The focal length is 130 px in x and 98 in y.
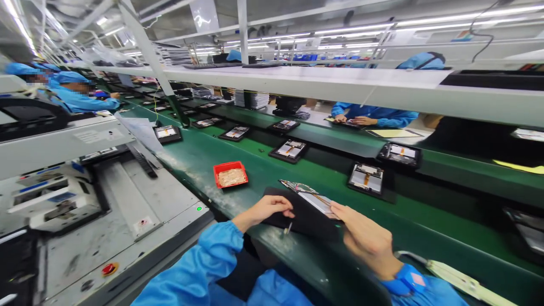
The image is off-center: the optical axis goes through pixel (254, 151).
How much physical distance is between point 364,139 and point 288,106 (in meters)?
0.662

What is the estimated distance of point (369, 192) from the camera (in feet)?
1.746

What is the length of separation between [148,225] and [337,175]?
0.783 meters

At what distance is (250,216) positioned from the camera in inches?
13.09

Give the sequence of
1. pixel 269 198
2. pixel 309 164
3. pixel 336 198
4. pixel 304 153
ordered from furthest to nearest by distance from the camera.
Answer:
pixel 304 153 → pixel 309 164 → pixel 336 198 → pixel 269 198

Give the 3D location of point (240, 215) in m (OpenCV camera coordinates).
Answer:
(-0.036, 0.212, 0.338)

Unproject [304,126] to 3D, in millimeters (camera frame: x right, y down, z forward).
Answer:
(378, -255, 1039)

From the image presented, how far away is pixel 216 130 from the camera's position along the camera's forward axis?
39.31 inches

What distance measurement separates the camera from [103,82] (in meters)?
1.871

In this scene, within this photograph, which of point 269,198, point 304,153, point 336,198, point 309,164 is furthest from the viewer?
point 304,153

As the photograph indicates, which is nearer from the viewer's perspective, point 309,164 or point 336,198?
point 336,198

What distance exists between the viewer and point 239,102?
148.1cm

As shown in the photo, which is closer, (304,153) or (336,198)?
(336,198)

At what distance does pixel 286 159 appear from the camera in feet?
2.321

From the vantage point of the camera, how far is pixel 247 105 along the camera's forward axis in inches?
55.82

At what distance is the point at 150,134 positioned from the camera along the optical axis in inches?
22.97

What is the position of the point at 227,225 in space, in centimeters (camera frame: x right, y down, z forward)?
(-6.7, 23.5, 32.3)

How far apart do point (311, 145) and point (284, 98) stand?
0.631 meters

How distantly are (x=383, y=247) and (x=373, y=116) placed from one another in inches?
53.85

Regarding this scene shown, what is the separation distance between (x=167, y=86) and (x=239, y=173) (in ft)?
2.665

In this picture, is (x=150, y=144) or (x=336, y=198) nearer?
(x=336, y=198)

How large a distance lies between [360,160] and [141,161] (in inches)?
44.44

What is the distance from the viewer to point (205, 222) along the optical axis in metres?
0.576
